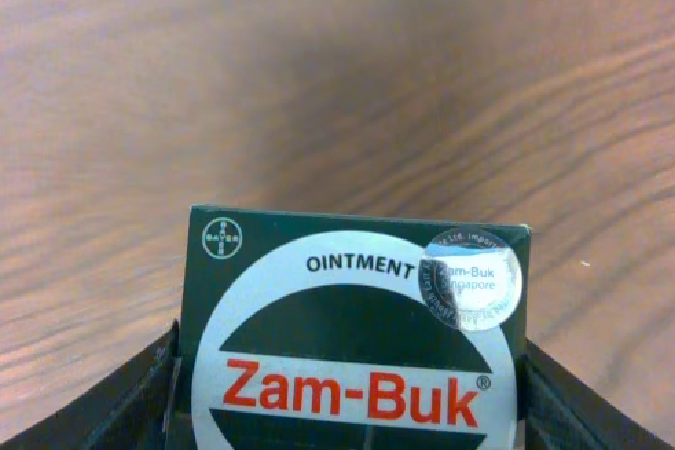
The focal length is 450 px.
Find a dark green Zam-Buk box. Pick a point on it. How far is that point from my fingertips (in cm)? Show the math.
Where the fingertips would meet: pixel (342, 367), depth ≈ 9.5 cm
Dark green Zam-Buk box: pixel (352, 324), depth ≈ 7.7 cm
Ahead = object depth - fingertip depth = 7.7 - 9.5 = -1.8 cm
Right of the fingertips ≈ 0.2 cm
Down from the fingertips ≈ -1.4 cm
Distance = √(ahead² + right² + down²) = √((-1.8)² + 0.2² + (-1.4)²) = 2.3 cm
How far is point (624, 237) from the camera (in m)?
0.156
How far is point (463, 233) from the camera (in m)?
0.079
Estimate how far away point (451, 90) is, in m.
0.166
